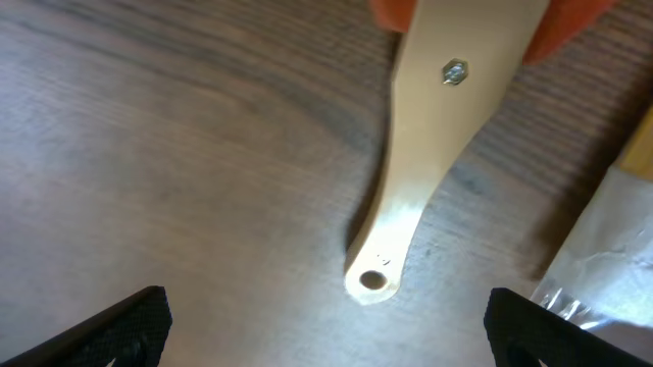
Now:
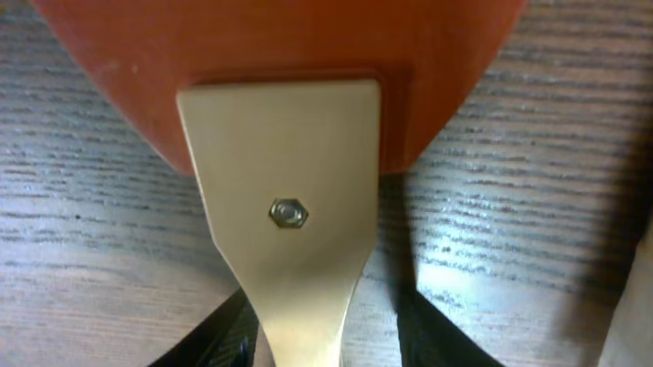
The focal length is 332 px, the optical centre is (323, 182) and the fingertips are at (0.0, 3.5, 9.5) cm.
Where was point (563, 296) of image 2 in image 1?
[548, 202]
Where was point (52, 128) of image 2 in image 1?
out of view
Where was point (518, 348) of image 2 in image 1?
[506, 240]
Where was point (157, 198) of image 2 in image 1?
[310, 45]
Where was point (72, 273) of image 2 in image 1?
[206, 93]
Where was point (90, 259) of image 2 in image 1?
[229, 85]
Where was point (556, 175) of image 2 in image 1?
[578, 104]
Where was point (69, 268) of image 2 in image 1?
[206, 88]
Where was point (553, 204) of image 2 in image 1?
[569, 125]
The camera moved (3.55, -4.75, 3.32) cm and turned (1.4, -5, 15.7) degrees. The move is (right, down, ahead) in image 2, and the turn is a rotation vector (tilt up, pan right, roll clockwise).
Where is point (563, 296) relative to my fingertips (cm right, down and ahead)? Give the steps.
Match in image 1: (548, 202)
Lens distortion: small
With the camera's turn undone = (548, 202) rotated by (-1.4, 5, -15.7) degrees = (590, 142)
Shift in y = 142 - 296 = -154 px
Pixels from centre = 142 - 182 = -40 px
Depth = (focal length * move down - pixels from centre * move ahead) / shift = (332 * (-4.75) - (-40) * 3.32) / (-154) = (-1577 - (-132.8)) / (-154) = -1444.2 / (-154) = 9.4 cm
Right of the camera = (x - centre x) * depth / focal length = (563 - 323) * 9.4 / 332 = 6.8 cm
Down from the camera = (y - centre y) * depth / focal length = (296 - 182) * 9.4 / 332 = 3.2 cm
From the fingertips = (right, down, depth) - fingertips = (6.8, 3.2, 9.4) - (0.0, 3.5, 9.5) = (6.8, -0.3, -0.1) cm
Between the fingers? no
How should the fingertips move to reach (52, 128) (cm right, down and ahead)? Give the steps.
Match in image 1: out of view, so can't triangulate
Depth ~ 7.8 cm
Right of the camera = (x - centre x) * depth / focal length = (52 - 323) * 7.8 / 332 = -6.4 cm
Down from the camera = (y - centre y) * depth / focal length = (128 - 182) * 7.8 / 332 = -1.3 cm
From the fingertips = (right, down, depth) - fingertips = (-6.4, -1.3, 7.8) - (0.0, 3.5, 9.5) = (-6.4, -4.8, -1.7) cm
Between the fingers? no
